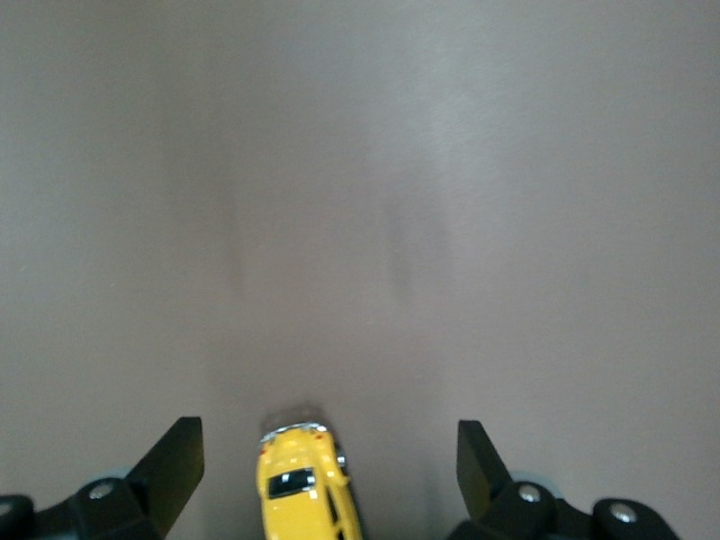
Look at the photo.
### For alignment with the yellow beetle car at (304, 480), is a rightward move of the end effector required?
nope

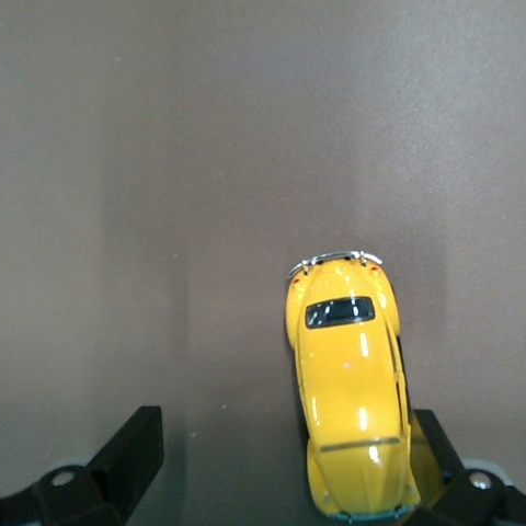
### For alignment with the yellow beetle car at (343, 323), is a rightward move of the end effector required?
yep

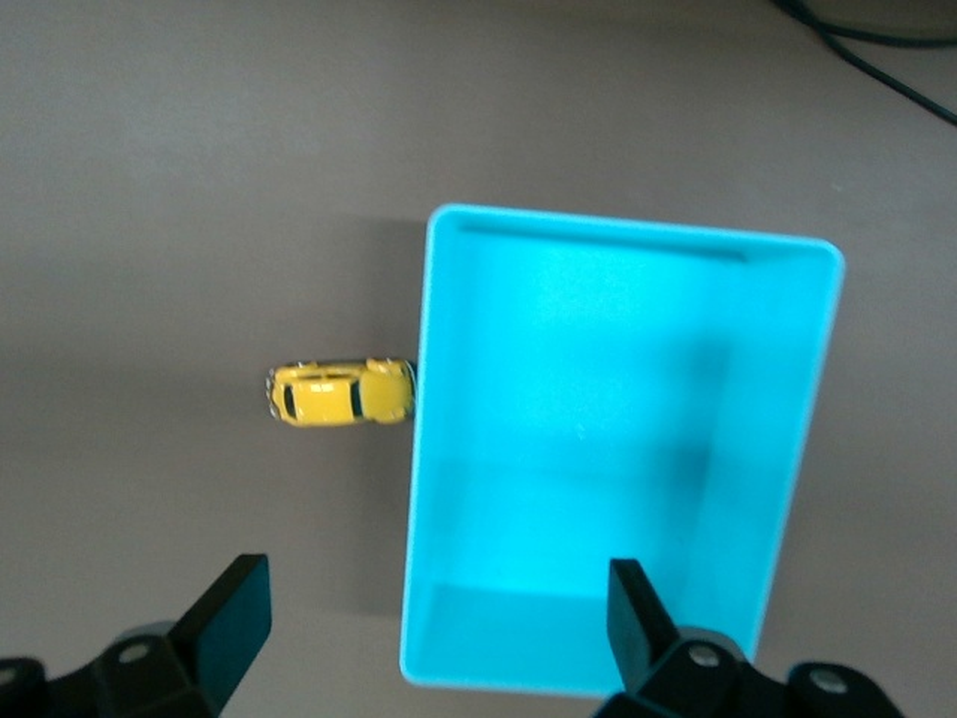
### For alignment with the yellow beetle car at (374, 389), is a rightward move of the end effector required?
nope

